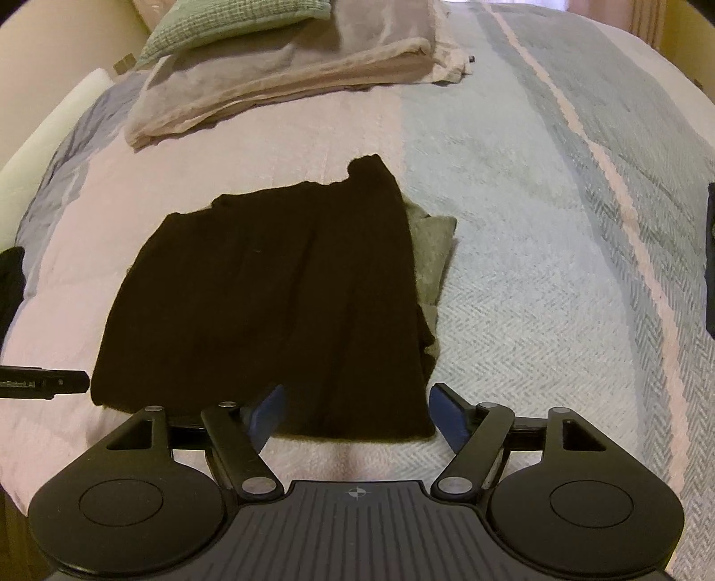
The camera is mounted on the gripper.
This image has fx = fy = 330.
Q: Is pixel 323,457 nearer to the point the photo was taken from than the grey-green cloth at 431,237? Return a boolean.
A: true
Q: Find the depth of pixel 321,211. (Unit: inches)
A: 13.5 in.
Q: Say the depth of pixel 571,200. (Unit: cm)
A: Estimated at 30.5 cm.
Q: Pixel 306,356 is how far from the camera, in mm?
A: Estimated at 282 mm.
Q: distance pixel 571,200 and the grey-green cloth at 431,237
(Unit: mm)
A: Estimated: 181 mm.
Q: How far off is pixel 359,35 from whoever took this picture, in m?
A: Somewhere near 0.424 m.
